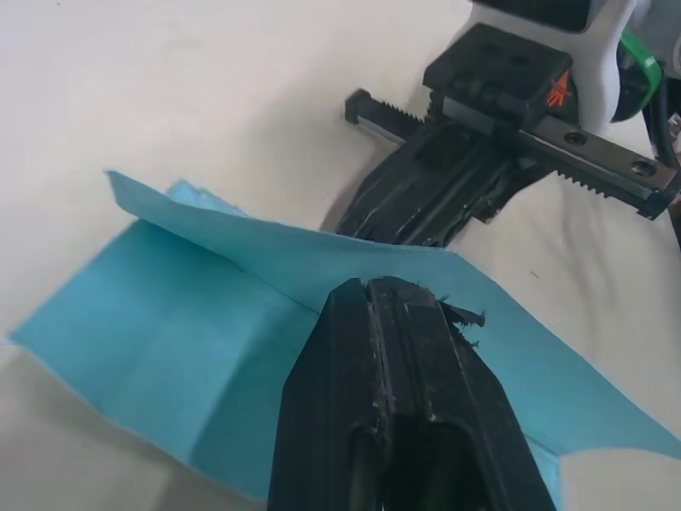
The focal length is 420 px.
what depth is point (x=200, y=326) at It's about 9.4 centimeters away.
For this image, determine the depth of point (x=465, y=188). About 12.9 centimeters from the camera.
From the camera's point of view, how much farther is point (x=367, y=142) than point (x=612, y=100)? By about 5.0 centimeters.
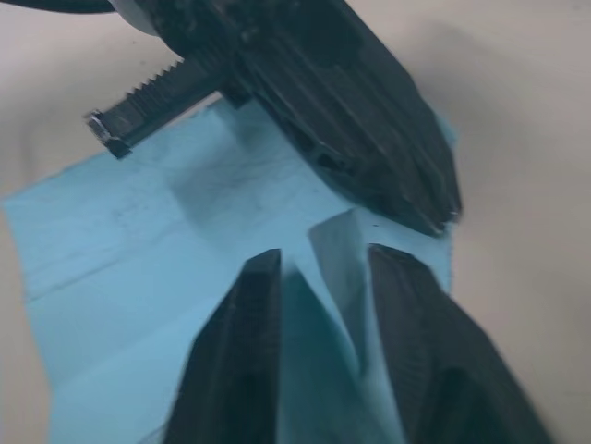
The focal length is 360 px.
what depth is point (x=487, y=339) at It's about 6.5 centimeters away.
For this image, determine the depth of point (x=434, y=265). About 10.2 centimeters from the camera.
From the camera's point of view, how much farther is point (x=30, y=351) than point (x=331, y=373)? By about 2.1 centimeters.
